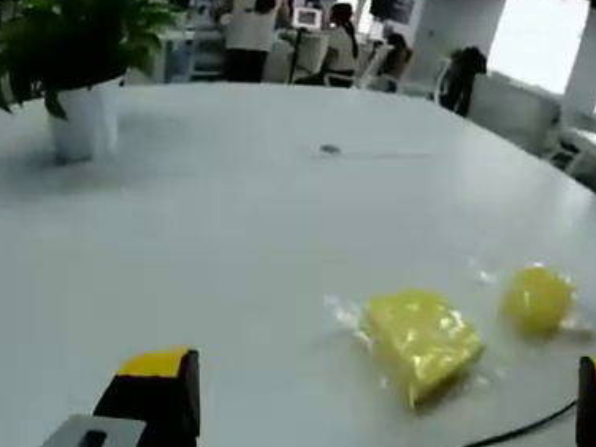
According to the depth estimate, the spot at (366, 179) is 534 millimetres from the camera.
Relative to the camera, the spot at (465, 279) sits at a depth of 345 millimetres.
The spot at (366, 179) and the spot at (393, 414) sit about 388 millimetres from each other.
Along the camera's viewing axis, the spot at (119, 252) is 330 millimetres out.
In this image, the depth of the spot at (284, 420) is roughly 208 millimetres.
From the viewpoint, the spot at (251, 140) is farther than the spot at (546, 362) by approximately 380 millimetres.
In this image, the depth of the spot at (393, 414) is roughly 214 millimetres.
